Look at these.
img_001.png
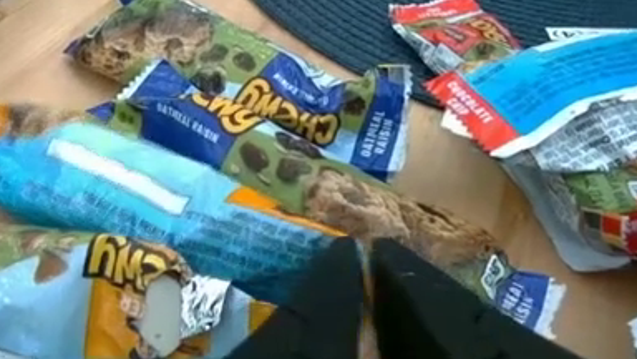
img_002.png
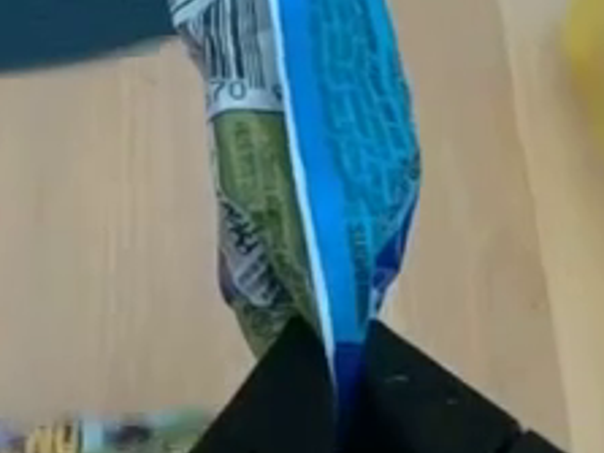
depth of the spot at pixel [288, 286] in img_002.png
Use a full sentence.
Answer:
Looking through the camera, the spot at pixel [288, 286] in img_002.png is about 9.8 cm away.
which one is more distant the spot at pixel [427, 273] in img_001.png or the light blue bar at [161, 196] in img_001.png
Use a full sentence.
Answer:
As for the spot at pixel [427, 273] in img_001.png and the light blue bar at [161, 196] in img_001.png, the farther away is the light blue bar at [161, 196] in img_001.png.
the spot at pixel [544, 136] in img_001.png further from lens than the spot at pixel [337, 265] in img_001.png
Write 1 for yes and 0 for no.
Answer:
1
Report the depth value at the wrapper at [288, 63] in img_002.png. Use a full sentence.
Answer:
The photo places the wrapper at [288, 63] in img_002.png at a depth of 9.8 cm.
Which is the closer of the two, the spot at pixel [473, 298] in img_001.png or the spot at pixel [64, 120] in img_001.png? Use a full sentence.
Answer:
Between the spot at pixel [473, 298] in img_001.png and the spot at pixel [64, 120] in img_001.png, the lens is nearest to the spot at pixel [473, 298] in img_001.png.
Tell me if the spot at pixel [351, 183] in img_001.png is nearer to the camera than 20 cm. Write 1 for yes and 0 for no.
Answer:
1
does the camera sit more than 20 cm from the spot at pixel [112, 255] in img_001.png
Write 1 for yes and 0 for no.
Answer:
0
